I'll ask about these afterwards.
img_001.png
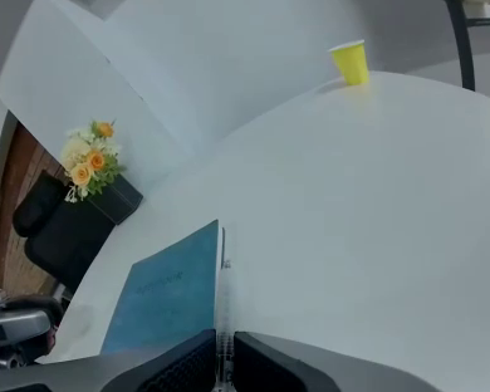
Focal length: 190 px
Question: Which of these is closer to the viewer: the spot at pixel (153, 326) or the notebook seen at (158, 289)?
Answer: spot at pixel (153, 326)

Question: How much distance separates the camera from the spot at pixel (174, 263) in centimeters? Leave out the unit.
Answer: 15.7

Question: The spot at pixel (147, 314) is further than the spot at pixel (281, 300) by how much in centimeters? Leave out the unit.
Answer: 2.2

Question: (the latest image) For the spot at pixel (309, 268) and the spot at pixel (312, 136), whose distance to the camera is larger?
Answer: spot at pixel (312, 136)

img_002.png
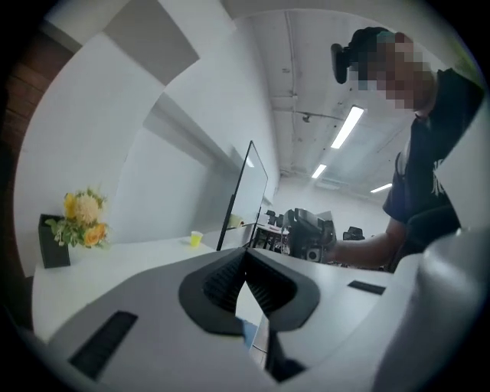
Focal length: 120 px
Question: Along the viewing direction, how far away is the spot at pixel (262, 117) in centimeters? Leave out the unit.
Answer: 170.5

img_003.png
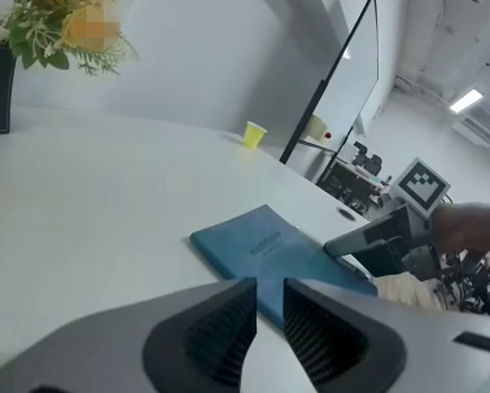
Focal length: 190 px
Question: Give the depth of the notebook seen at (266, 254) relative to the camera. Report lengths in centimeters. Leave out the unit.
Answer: 21.9

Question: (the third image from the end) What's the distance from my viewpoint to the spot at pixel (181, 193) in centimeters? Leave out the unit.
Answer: 35.3

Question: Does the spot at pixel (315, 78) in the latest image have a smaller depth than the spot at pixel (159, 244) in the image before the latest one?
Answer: No

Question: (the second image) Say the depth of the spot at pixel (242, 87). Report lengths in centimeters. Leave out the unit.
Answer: 97.7

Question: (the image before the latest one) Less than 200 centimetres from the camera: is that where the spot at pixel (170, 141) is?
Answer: Yes

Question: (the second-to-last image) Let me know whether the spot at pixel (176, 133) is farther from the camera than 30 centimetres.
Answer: Yes

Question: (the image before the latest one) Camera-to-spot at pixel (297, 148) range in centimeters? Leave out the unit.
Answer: 346.9

